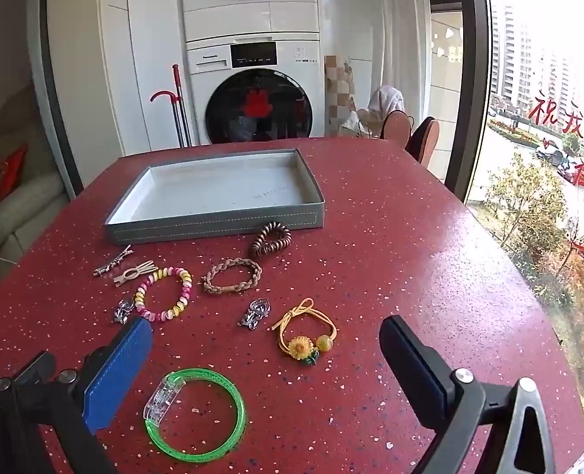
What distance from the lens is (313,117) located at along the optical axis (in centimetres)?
118.4

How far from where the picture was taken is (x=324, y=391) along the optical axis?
0.18 meters

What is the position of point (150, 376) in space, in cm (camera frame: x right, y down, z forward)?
(-11.3, 11.6, 17.8)

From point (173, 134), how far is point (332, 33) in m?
0.96

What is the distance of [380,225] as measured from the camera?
351 mm

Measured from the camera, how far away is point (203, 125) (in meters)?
1.14

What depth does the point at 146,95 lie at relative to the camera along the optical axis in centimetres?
101.5

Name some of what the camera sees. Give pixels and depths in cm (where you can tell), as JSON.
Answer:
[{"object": "red table", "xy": [426, 249], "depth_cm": 30.9}, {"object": "green bangle", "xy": [196, 414]}, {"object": "empty grey tray", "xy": [219, 223], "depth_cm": 31.7}]

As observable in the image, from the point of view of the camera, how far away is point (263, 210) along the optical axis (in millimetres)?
316

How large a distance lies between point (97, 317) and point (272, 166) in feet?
1.27

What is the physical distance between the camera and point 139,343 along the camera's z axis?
87 mm

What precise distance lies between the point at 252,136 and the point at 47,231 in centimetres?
100.9

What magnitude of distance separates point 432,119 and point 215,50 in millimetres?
914

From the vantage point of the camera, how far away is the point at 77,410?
0.139ft

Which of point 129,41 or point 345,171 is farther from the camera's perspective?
point 129,41

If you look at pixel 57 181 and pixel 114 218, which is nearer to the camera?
pixel 114 218

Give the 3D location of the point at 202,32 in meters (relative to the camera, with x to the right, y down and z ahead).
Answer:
(-0.356, -0.887, 0.867)

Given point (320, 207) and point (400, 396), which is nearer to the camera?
point (400, 396)
